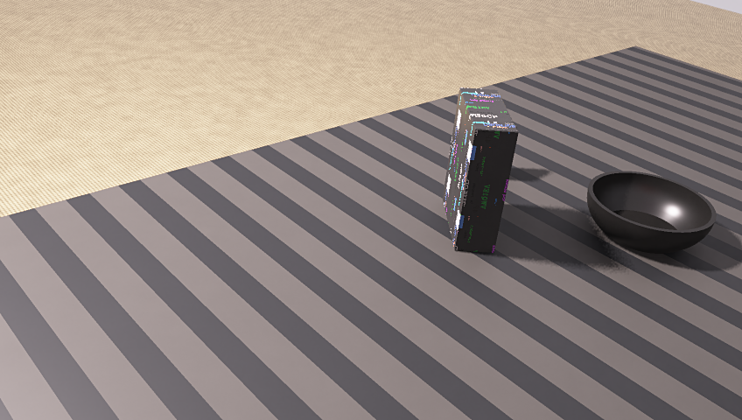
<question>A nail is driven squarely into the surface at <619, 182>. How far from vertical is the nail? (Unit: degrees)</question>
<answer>roughly 77 deg</answer>
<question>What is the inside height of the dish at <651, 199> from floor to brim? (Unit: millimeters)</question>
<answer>roughly 35 mm</answer>
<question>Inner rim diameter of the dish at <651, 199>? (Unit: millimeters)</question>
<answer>roughly 113 mm</answer>
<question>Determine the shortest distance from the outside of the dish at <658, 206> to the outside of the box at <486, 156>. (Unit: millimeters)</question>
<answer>roughly 100 mm</answer>
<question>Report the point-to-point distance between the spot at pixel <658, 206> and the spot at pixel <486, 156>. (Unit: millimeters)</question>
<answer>roughly 249 mm</answer>
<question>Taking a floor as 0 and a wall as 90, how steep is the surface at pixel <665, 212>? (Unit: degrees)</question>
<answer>roughly 46 deg</answer>
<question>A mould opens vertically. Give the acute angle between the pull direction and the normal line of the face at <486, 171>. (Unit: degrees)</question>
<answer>roughly 90 deg</answer>
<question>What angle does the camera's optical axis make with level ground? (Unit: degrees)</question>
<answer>roughly 30 deg</answer>
